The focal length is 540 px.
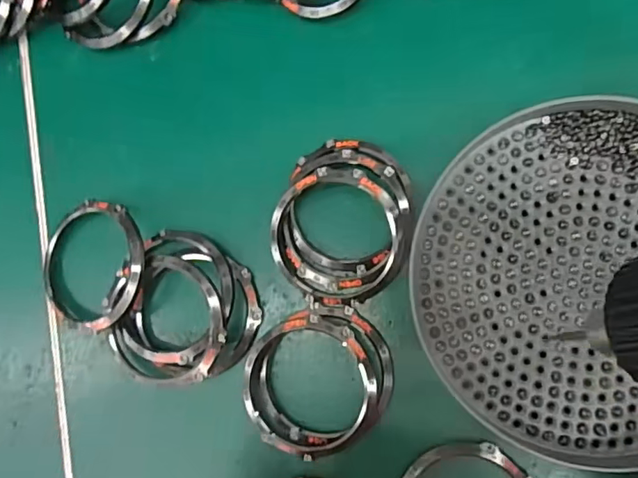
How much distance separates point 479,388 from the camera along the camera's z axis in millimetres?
177

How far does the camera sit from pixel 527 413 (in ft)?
0.57

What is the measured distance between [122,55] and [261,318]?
4.66 inches

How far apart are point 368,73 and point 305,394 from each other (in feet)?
0.40

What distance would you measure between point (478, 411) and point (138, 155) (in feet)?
0.51

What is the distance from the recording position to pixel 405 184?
0.624 ft

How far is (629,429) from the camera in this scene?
0.552ft

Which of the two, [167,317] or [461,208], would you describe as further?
[167,317]

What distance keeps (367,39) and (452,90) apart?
0.04 meters

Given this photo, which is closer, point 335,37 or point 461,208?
point 461,208

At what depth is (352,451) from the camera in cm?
19.0

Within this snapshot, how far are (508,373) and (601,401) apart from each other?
30mm

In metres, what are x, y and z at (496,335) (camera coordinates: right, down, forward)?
(0.059, 0.032, 0.178)

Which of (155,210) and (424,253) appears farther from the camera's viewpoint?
(155,210)

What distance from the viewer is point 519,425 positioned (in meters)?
0.17

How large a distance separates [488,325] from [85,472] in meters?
0.16

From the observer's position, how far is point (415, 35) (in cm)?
20.2

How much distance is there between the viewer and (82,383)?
0.677 ft

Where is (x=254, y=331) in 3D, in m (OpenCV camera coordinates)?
(-0.023, 0.033, 0.195)

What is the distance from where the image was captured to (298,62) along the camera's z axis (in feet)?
0.68

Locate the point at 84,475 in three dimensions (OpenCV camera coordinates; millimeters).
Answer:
(-88, 89, 205)
